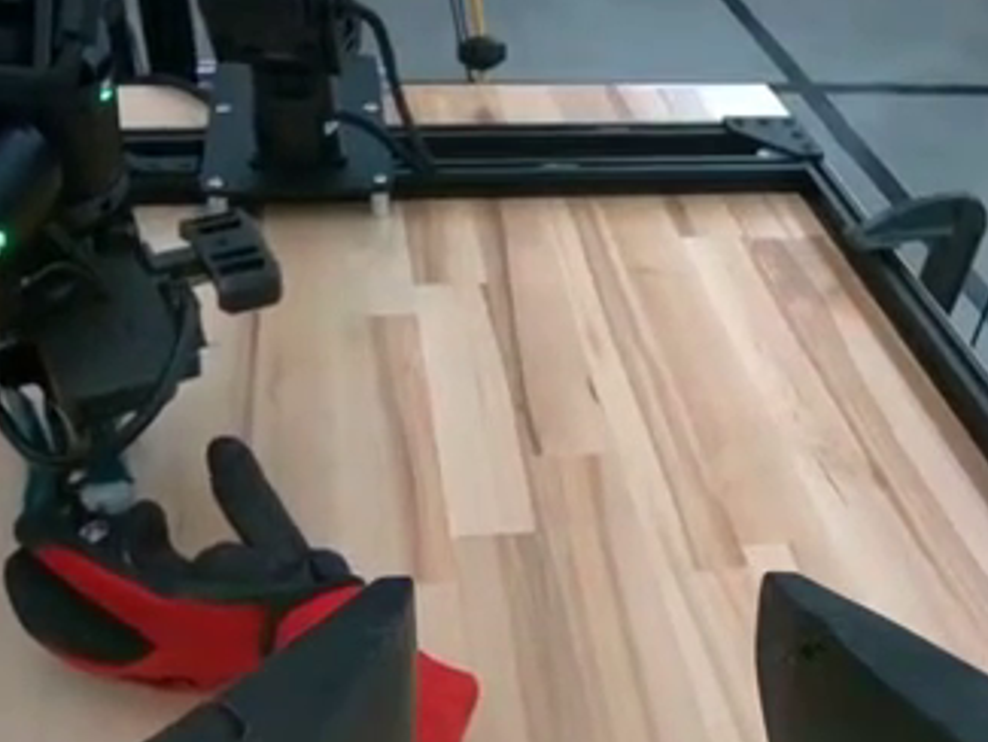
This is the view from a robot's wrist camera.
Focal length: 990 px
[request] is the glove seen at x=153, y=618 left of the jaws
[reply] yes
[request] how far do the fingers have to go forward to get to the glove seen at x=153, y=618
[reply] The glove seen at x=153, y=618 lies ahead of the gripper tips, along the gripper axis, by 21.8cm.
